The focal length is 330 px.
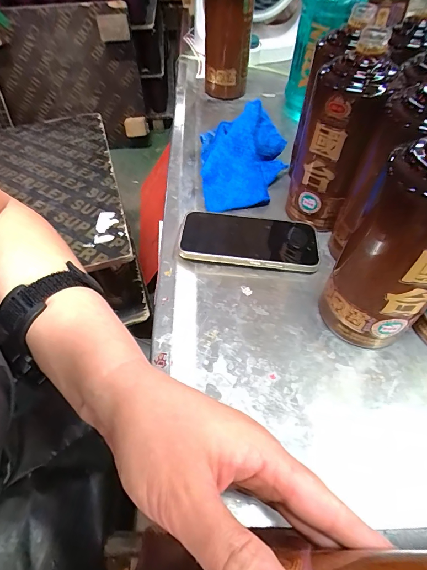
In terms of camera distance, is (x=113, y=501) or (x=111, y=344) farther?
(x=113, y=501)

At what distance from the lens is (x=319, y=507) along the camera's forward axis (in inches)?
6.17

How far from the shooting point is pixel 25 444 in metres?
0.224

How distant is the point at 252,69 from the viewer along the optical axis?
2.365ft

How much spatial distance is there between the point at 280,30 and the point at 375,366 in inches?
31.44

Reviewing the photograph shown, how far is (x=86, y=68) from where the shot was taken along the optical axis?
59.36 inches

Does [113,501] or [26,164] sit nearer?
[113,501]

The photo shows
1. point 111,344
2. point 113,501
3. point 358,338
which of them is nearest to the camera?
point 111,344

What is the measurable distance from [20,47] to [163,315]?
1.724 m

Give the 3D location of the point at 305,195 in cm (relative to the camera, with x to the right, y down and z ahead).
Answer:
(10.7, -10.4, 38.2)

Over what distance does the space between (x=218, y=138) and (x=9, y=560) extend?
0.496 m

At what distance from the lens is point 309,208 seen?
38.9 centimetres

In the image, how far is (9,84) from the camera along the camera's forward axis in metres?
1.503

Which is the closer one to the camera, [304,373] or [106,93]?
[304,373]

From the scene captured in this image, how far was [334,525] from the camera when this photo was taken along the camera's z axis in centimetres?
15.6

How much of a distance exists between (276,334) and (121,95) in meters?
1.692

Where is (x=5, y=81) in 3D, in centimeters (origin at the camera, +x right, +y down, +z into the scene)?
(-94.6, -92.6, 149.7)

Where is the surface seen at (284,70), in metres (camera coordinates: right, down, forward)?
(0.159, -0.477, 0.731)

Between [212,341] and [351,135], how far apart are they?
0.770 ft

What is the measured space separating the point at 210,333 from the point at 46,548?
19.3 cm

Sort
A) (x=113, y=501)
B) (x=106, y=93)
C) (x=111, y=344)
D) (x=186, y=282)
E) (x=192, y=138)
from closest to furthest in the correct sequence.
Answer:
(x=111, y=344), (x=113, y=501), (x=186, y=282), (x=192, y=138), (x=106, y=93)

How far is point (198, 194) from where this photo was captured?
45.4 cm

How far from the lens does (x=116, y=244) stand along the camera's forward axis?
0.619 m
